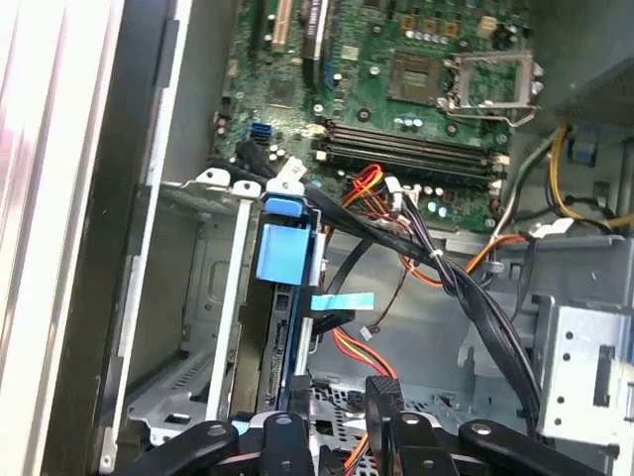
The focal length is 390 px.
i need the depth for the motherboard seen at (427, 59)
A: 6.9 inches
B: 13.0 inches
B
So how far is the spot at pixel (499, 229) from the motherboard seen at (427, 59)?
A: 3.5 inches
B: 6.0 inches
B
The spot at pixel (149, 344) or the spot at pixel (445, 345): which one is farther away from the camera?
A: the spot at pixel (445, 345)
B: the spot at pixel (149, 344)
A
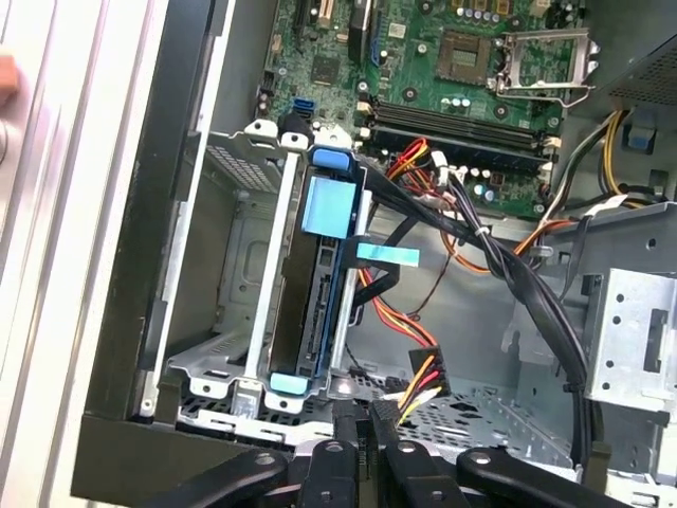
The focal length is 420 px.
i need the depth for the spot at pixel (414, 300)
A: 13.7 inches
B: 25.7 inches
A
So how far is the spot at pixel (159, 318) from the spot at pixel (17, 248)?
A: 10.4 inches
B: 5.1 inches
A
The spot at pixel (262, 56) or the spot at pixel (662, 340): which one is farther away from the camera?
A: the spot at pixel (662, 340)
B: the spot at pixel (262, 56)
B
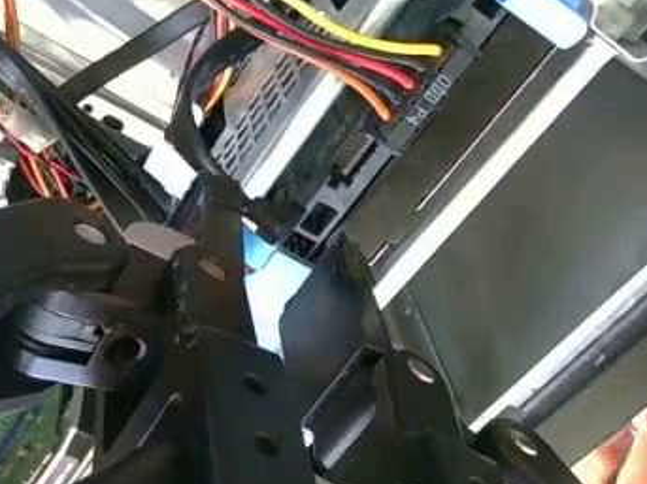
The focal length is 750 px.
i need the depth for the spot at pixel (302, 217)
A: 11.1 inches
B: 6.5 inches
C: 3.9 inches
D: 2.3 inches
B
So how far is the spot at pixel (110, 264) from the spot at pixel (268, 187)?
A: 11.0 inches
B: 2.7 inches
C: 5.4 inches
B
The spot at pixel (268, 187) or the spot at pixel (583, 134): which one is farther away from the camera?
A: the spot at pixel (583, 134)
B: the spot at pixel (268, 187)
A
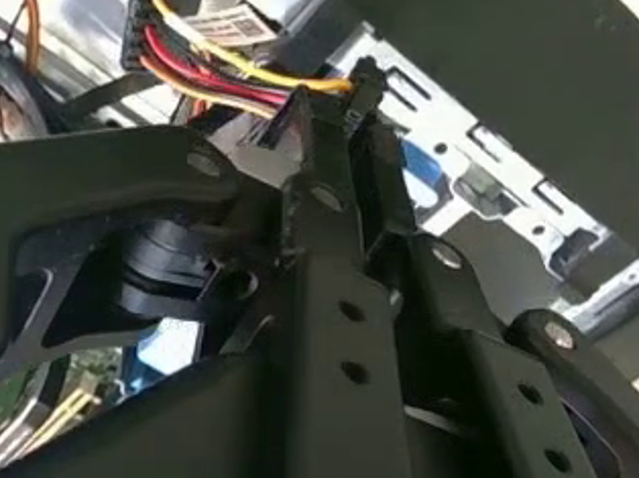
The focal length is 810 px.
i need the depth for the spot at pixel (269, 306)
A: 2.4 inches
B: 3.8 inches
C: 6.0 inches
B
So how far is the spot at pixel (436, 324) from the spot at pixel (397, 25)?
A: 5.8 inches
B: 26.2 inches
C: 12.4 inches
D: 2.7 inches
D
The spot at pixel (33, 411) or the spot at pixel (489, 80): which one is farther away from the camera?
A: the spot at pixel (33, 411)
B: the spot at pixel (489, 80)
A
